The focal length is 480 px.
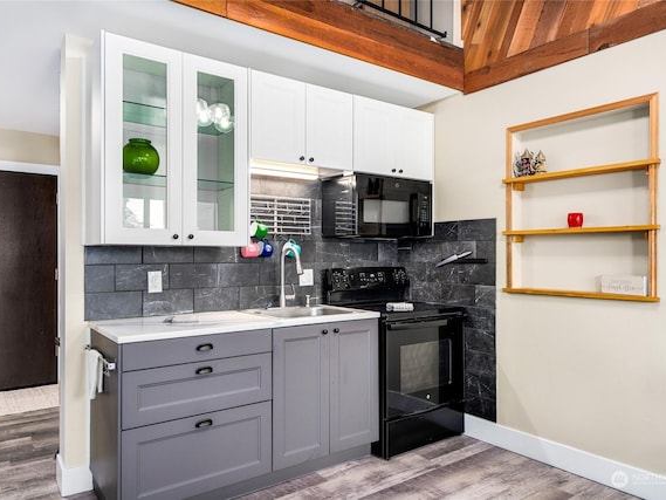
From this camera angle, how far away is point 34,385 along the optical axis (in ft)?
14.5

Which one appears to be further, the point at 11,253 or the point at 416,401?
the point at 11,253

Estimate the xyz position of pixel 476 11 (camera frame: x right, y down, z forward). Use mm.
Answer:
(953, -1582, 3216)

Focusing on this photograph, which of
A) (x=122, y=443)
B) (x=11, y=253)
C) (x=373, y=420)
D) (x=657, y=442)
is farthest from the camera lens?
(x=11, y=253)

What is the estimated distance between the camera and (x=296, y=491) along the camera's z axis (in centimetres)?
248

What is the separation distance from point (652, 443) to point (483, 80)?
229cm

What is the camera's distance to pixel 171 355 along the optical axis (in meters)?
2.15

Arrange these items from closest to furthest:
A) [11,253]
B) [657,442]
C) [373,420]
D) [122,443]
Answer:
[122,443] < [657,442] < [373,420] < [11,253]

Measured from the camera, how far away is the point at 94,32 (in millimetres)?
2397

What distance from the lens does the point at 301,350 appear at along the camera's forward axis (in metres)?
2.59

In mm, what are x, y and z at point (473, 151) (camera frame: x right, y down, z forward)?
(948, -664, 3276)

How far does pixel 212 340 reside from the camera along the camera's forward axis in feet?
7.43

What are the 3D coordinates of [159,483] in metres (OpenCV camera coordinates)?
(-0.77, 1.04, 2.13)

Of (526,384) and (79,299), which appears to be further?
(526,384)

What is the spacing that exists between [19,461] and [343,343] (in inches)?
81.2

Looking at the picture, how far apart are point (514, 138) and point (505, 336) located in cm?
125

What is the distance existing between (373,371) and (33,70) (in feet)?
8.95

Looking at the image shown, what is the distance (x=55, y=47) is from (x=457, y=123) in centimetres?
250

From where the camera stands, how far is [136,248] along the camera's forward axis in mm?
2656

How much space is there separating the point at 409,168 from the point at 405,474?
1949 mm

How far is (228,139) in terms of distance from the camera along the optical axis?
2622mm

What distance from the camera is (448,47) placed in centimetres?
321

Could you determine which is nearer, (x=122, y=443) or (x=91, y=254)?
(x=122, y=443)
